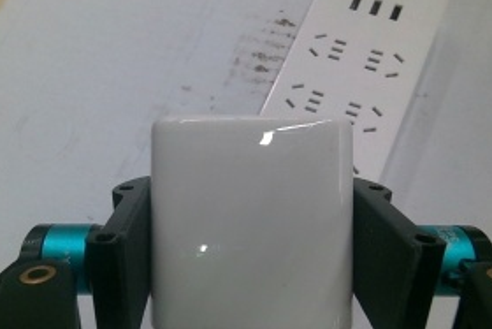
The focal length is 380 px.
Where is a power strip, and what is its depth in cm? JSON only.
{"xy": [357, 58], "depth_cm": 25.4}
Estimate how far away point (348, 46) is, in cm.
25.8
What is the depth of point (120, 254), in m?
0.07
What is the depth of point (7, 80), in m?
0.34
